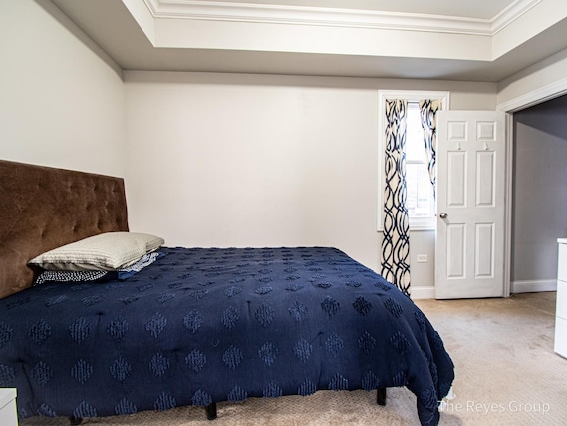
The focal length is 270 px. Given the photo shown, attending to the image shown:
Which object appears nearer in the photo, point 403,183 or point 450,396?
point 450,396

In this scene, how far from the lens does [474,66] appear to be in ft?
9.26

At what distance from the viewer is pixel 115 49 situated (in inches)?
99.7

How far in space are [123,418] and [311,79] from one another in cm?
324

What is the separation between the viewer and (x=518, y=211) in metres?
3.30

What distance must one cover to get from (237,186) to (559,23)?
10.1 ft

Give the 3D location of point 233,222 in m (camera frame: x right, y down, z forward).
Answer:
(-0.55, 0.11, 3.01)

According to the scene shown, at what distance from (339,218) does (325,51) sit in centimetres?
171

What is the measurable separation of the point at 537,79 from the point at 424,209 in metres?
1.68

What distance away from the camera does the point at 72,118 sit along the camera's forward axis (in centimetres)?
211

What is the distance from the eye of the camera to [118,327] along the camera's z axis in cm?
119

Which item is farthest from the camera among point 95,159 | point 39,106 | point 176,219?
point 176,219

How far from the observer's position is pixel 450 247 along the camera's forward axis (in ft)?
10.0

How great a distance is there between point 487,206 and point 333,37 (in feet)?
8.31

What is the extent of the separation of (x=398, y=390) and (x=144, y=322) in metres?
1.48

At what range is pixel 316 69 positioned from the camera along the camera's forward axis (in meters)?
2.88

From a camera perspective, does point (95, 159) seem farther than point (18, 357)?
Yes

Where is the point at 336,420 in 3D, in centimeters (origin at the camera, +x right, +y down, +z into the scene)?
(28, 107, 139)

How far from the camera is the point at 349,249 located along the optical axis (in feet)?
10.2

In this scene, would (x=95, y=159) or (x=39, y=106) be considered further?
(x=95, y=159)

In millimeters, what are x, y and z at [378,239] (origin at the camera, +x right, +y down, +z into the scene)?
(1106, 312, 3122)

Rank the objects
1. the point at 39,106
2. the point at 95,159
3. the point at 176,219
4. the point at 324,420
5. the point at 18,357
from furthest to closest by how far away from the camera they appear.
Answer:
1. the point at 176,219
2. the point at 95,159
3. the point at 39,106
4. the point at 324,420
5. the point at 18,357

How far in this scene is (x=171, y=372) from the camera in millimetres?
1200
